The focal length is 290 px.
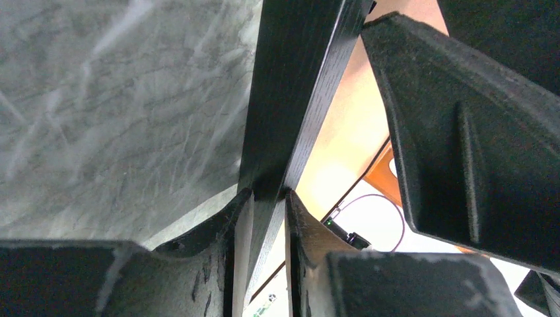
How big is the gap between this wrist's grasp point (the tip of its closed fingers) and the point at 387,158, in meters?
0.63

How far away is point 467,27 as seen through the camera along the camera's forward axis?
0.11 metres

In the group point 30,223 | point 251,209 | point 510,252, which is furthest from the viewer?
point 251,209

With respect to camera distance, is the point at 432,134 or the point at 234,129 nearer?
the point at 432,134

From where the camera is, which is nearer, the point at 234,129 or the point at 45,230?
the point at 45,230

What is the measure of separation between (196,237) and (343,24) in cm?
7.3

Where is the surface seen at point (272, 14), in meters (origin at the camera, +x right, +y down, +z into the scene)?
(-0.002, -0.044, 0.085)

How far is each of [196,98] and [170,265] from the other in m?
0.06

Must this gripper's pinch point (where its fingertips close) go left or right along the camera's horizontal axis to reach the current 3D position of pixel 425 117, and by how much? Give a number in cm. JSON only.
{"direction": "right", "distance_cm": 5.4}

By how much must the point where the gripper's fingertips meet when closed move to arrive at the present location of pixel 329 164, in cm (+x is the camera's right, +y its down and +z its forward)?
(5.6, -1.3, 13.4)

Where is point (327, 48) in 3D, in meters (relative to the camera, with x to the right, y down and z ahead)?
(0.014, -0.032, 0.081)

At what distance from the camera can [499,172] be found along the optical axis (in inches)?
3.45

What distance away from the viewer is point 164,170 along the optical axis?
0.10 meters

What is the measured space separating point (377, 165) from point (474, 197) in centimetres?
61.3

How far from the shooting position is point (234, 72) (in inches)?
3.71

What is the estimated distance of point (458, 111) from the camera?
83mm

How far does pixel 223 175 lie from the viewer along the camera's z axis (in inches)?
5.35

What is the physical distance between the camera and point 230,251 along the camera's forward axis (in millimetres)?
82

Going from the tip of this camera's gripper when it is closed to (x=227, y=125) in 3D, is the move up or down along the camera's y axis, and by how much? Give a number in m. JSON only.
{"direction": "up", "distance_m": 0.031}

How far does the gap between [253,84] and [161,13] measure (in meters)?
0.05

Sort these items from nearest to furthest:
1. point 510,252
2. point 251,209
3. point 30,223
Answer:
point 30,223 → point 510,252 → point 251,209

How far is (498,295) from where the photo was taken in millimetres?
31

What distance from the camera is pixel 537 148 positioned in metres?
0.07

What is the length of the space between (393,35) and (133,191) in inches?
3.65

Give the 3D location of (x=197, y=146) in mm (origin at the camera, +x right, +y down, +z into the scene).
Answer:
(-30, -5, 104)

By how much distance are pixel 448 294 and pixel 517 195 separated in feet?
0.27

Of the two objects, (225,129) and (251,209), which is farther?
(251,209)
